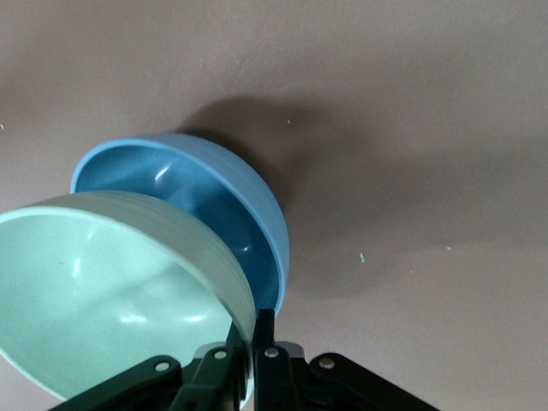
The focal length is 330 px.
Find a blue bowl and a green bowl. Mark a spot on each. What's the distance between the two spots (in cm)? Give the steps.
Blue bowl: pixel (183, 170), depth ~ 20.8 cm
Green bowl: pixel (116, 280), depth ~ 19.7 cm
Gap in the image plane ~ 7.6 cm
Depth gap = 20.8 - 19.7 = 1.1 cm
Distance = sqrt(gap in the image plane**2 + depth gap**2) = sqrt(7.6**2 + 1.1**2) = 7.7 cm
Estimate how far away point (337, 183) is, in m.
0.195
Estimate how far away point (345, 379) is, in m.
0.100
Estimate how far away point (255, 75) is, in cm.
17.9
